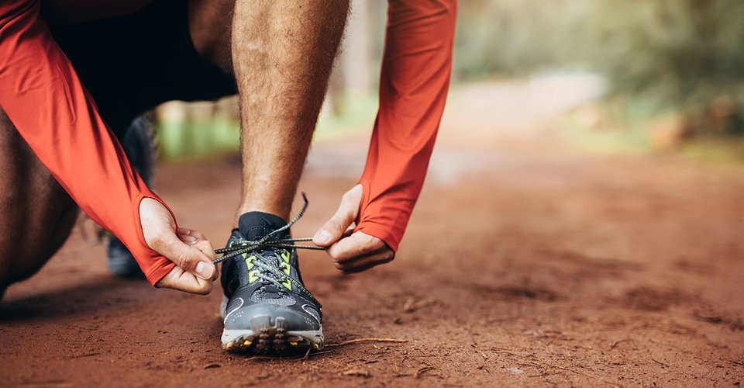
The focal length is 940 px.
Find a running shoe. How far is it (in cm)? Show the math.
Position in the image: (145, 168)
Edges: (120, 276), (143, 115)
Apparent size = √((143 - 120)² + (276 - 115)²) = 163 px
Physical size ≈ 25.2 cm
Depth = focal length · physical size / apparent size = 940 · 25.2 / 163 = 145.3 cm
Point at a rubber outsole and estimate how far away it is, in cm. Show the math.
Position in the image: (270, 337)
Edges: (222, 333), (324, 341)
Apparent size = √((324 - 222)² + (341 - 333)²) = 102 px
Physical size ≈ 10.6 cm
Depth = focal length · physical size / apparent size = 940 · 10.6 / 102 = 97.7 cm
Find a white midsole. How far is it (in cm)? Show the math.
Position in the image: (250, 333)
Edges: (219, 315), (325, 339)
Apparent size = √((325 - 219)² + (339 - 315)²) = 109 px
Physical size ≈ 11.3 cm
Depth = focal length · physical size / apparent size = 940 · 11.3 / 109 = 97.4 cm
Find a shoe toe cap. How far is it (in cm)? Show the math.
Position in the image: (271, 317)
Edges: (225, 316), (318, 320)
Apparent size = √((318 - 225)² + (320 - 316)²) = 93 px
Physical size ≈ 9.6 cm
Depth = focal length · physical size / apparent size = 940 · 9.6 / 93 = 97.0 cm
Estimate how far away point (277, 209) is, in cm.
107.3
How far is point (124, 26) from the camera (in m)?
1.200
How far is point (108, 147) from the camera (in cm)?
100.5
